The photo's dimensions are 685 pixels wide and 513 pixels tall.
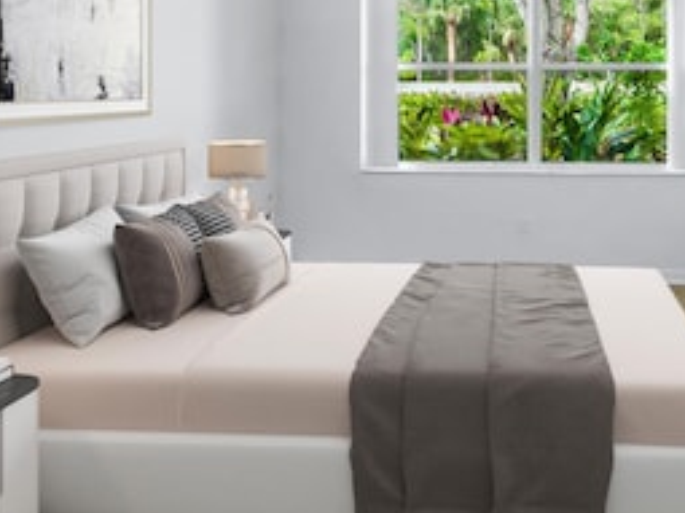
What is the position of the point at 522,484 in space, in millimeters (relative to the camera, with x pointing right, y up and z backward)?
(490, -612, -2768)

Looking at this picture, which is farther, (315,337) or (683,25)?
(683,25)

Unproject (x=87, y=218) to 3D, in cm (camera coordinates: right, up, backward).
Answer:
(-91, 14, -370)

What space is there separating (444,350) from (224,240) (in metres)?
1.09

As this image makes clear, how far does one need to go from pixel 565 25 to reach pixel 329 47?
1629 mm

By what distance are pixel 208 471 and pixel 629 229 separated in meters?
4.48

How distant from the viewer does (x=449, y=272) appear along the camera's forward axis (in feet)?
14.3

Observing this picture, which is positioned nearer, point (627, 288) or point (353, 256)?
point (627, 288)

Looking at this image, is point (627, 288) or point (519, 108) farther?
point (519, 108)

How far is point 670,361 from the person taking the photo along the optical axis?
9.70ft

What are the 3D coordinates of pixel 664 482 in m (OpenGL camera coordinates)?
(0.87, -0.61, -2.74)

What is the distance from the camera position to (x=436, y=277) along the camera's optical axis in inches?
166

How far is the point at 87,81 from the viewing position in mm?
3976

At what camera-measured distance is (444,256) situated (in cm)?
691

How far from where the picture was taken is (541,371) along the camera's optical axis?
281 cm

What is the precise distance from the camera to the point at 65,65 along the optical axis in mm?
3815

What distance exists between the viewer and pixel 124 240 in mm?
3498

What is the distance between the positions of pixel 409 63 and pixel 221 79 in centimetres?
176

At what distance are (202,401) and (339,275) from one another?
1.47 m

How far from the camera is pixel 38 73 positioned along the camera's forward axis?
3639mm

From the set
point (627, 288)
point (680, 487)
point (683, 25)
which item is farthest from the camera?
point (683, 25)

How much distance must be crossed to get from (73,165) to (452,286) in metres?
1.51

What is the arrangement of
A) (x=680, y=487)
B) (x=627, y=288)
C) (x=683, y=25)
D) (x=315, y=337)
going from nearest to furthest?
1. (x=680, y=487)
2. (x=315, y=337)
3. (x=627, y=288)
4. (x=683, y=25)
